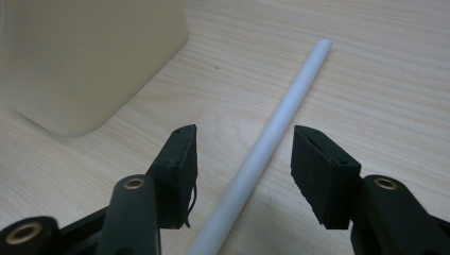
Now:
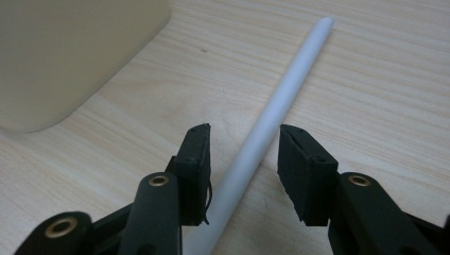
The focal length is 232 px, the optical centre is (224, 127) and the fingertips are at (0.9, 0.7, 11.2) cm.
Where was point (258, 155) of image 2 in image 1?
[265, 158]
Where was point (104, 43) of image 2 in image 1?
[134, 62]
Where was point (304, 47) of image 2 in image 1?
[305, 64]
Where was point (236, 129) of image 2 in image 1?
[245, 134]
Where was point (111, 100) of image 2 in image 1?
[139, 110]
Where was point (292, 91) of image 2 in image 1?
[293, 103]
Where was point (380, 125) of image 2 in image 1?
[370, 132]
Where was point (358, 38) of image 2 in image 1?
[353, 56]
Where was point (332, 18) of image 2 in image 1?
[330, 39]
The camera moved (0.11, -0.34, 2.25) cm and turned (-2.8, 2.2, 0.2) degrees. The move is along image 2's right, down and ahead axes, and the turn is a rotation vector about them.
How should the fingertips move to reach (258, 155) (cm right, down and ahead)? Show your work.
Same point in image 1: (265, 158)
Lens distortion: small
Without the rotation = (265, 158) rotated by (2.8, -2.2, -0.2) degrees = (256, 146)
Shift in y = 146 - 155 = -9 px, too small to triangulate
Estimated depth: about 9.8 cm
Right of the camera = (x - centre x) * depth / focal length = (258 - 224) * 9.8 / 232 = 1.4 cm
Down from the camera = (y - centre y) * depth / focal length = (155 - 127) * 9.8 / 232 = 1.2 cm
Offset = (right, down, depth) - fingertips = (1.4, 1.2, 9.8) - (0.9, 0.7, 11.2) = (0.5, 0.5, -1.4) cm
Would the fingertips close on that exact spot? yes
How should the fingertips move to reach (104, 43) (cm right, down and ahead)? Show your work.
Same point in image 1: (134, 62)
Lens distortion: small
Without the rotation = (134, 62) rotated by (2.8, -2.2, -0.2) degrees = (122, 49)
Shift in x = 122 - 104 = 18 px
Pixels from centre = 122 - 224 = -102 px
Depth = (focal length * move right - pixels from centre * move ahead) / shift = (232 * 0.11 - (-102) * 2.25) / 18 = (25.52 - (-229.5)) / 18 = 255.02 / 18 = 14.2 cm
Right of the camera = (x - centre x) * depth / focal length = (104 - 224) * 14.2 / 232 = -7.3 cm
Down from the camera = (y - centre y) * depth / focal length = (43 - 127) * 14.2 / 232 = -5.1 cm
Offset = (right, down, depth) - fingertips = (-7.3, -5.1, 14.2) - (0.9, 0.7, 11.2) = (-8.2, -5.8, 3.0) cm
Would the fingertips close on that exact spot? no
